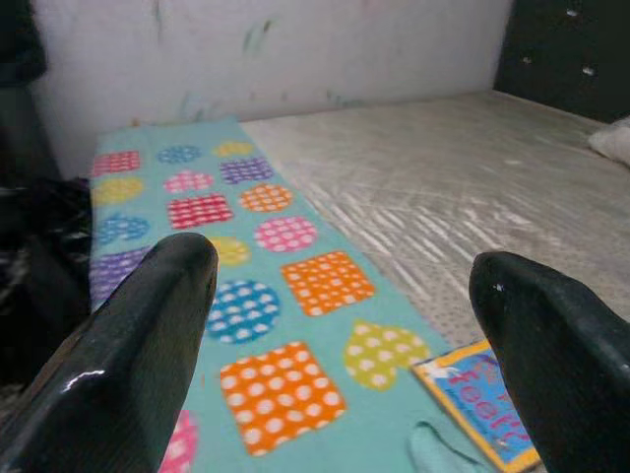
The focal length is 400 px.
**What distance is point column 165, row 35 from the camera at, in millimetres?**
~1151mm.

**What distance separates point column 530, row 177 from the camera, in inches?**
~40.0in.

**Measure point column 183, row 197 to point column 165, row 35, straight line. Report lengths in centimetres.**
~58.8cm.

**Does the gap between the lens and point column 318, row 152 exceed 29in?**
Yes.

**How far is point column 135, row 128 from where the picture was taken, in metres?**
~1.209m.

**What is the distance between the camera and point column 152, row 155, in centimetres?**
~105.3cm.

